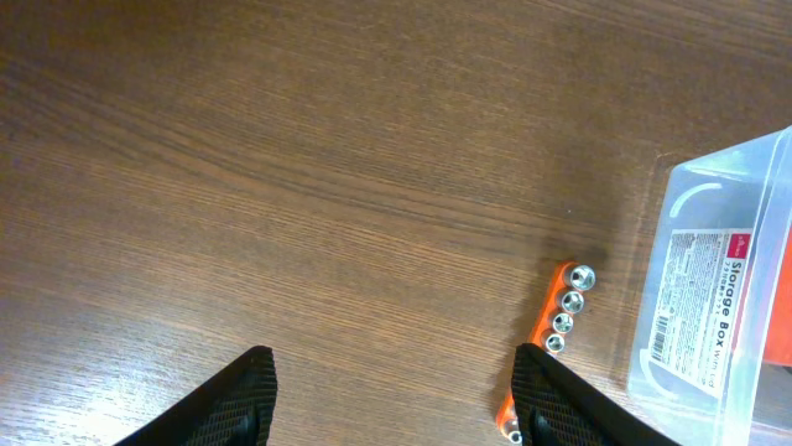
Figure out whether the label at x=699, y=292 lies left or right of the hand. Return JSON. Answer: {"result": "right"}
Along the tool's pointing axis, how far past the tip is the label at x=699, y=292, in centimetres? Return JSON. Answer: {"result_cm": 11.8}
